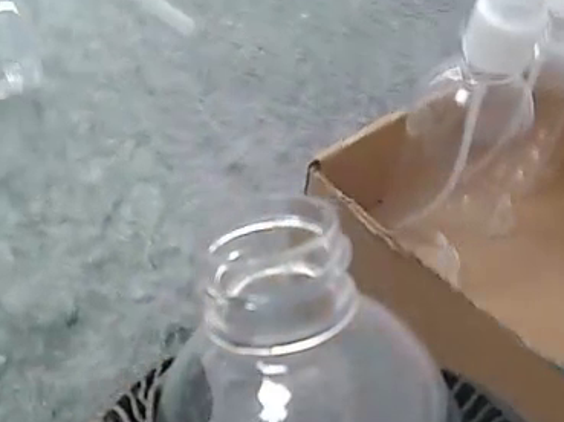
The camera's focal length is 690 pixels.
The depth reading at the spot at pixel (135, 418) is 11.1 centimeters.
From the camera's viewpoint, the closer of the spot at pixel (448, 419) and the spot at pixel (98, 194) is the spot at pixel (448, 419).
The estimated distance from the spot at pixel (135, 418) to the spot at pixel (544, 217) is 29.7 centimeters.
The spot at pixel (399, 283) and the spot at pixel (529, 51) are 9.5 centimeters apart.
